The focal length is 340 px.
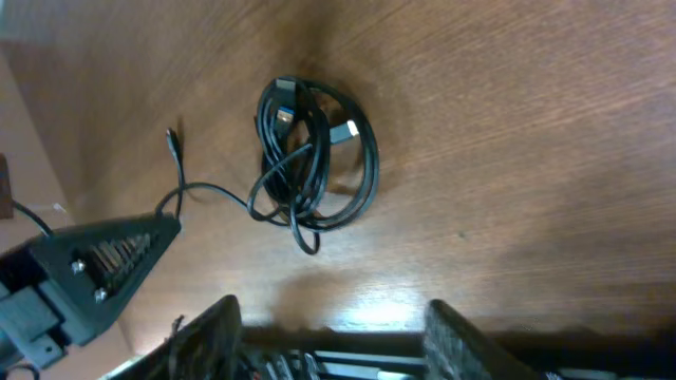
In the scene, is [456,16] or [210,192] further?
[210,192]

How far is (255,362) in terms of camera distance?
1.368 ft

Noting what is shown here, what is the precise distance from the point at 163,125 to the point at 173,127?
0.086 feet

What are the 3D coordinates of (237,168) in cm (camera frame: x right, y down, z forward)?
(-11.0, -2.3, 38.6)

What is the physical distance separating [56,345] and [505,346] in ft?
0.950

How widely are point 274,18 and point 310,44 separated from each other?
46mm

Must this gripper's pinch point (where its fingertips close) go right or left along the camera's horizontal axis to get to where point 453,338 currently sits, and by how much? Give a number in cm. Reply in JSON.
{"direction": "right", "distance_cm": 2.5}

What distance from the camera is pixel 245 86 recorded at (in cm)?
34.1

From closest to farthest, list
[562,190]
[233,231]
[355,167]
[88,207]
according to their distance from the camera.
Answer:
[562,190] → [355,167] → [233,231] → [88,207]

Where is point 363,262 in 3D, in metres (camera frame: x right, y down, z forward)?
(0.026, 0.067, 0.312)

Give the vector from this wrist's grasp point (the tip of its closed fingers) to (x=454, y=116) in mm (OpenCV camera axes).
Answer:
(81, -84, 135)

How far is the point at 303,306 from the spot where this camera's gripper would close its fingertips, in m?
0.304

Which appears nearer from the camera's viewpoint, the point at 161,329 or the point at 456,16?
the point at 456,16

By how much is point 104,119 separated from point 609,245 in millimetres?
671

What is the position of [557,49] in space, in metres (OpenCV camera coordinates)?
(0.123, -0.077, 0.187)

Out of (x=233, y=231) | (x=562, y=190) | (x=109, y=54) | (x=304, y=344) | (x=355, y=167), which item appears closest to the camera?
(x=562, y=190)

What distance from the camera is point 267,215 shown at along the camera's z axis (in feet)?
1.154

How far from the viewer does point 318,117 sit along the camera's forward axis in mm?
262

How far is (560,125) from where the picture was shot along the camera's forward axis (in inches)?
7.72

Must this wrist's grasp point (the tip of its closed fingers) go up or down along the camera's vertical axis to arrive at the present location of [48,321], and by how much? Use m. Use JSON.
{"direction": "down", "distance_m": 0.038}

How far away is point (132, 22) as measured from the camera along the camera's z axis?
0.435m

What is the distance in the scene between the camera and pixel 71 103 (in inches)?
25.00

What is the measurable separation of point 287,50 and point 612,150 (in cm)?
24.5

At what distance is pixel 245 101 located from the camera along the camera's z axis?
0.348 meters

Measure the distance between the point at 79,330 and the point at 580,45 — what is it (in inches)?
12.61

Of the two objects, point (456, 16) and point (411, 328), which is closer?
point (456, 16)

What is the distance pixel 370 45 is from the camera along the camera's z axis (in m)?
0.252
